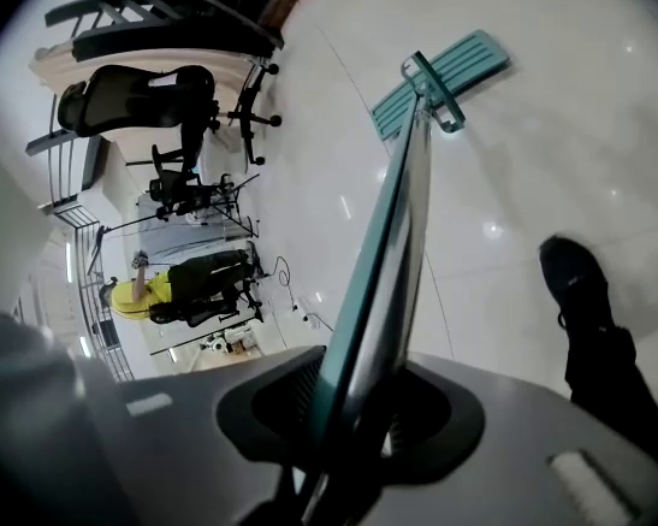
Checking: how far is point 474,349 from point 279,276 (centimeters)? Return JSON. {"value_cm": 131.9}
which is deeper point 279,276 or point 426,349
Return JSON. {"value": "point 279,276"}
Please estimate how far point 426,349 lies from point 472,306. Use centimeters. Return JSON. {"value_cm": 21.6}
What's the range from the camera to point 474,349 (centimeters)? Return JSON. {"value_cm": 35.9}
